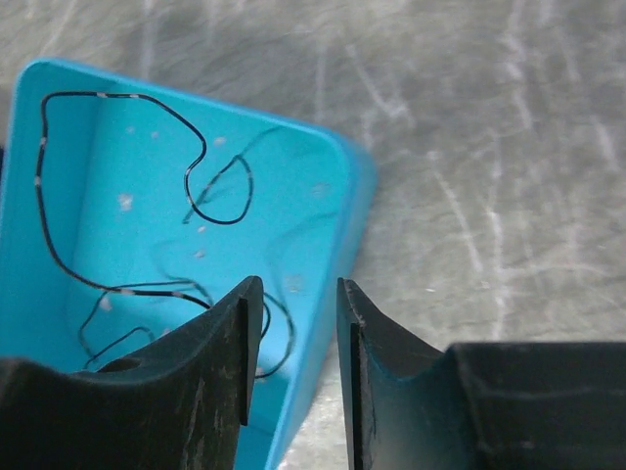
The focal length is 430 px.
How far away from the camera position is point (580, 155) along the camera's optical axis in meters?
0.197

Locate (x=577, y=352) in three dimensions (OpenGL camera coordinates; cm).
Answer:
(2.1, -0.9, -3.4)

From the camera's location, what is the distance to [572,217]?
0.201 metres

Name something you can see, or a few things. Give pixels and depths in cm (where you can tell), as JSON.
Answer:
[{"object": "thin black cable", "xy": [119, 96]}, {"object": "cyan tray", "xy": [21, 196], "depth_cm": 23.4}]

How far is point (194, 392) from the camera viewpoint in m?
0.067

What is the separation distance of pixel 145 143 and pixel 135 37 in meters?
0.064

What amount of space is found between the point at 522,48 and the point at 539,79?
0.055 ft

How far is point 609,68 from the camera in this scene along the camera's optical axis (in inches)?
7.44

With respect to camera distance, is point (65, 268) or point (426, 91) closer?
point (426, 91)

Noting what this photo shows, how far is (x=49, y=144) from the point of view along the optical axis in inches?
9.50

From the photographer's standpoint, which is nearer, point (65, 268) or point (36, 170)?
point (36, 170)

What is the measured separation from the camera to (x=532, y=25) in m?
0.196

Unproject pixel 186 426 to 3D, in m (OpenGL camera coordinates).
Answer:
(-0.019, -0.029, -0.063)

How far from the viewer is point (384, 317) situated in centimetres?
10.3

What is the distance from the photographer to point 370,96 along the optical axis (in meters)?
0.221

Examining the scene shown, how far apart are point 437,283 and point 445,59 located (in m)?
0.113

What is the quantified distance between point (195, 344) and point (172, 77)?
0.211 m

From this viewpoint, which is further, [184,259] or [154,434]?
[184,259]
